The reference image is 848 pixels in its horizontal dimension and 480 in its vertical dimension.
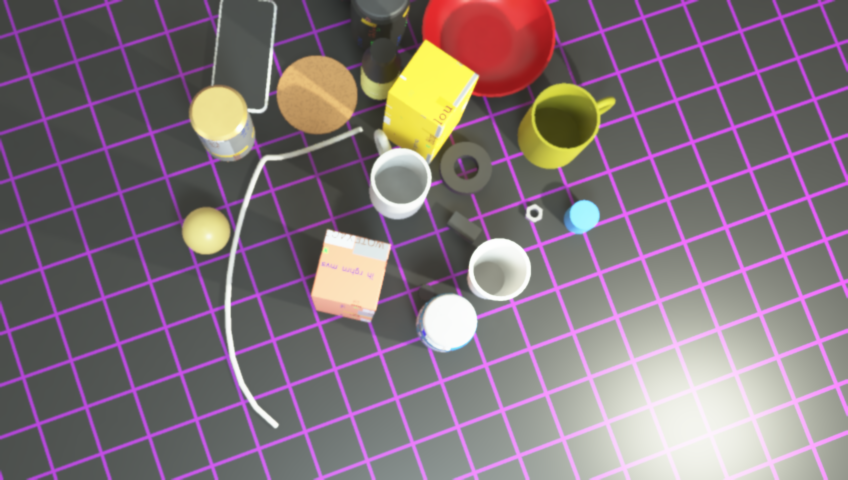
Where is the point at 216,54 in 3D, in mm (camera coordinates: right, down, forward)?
(-262, -234, 1355)

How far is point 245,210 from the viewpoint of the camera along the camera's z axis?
133.6 cm

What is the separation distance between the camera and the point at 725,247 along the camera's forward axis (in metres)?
1.38

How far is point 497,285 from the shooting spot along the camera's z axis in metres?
1.35

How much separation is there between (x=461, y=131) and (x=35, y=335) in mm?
583

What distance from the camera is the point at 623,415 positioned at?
1.34 m

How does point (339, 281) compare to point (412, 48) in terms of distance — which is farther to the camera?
point (412, 48)

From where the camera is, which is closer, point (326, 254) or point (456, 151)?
point (326, 254)

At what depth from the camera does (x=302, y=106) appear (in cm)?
135.8

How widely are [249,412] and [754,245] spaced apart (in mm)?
675

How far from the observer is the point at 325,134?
1.36 m

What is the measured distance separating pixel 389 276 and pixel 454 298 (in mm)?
125

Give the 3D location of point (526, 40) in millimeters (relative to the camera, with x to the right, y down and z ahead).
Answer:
(133, -258, 1388)

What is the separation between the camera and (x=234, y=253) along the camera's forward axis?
1.33 metres

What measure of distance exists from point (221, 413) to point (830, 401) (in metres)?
0.77

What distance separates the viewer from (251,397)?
1.30m
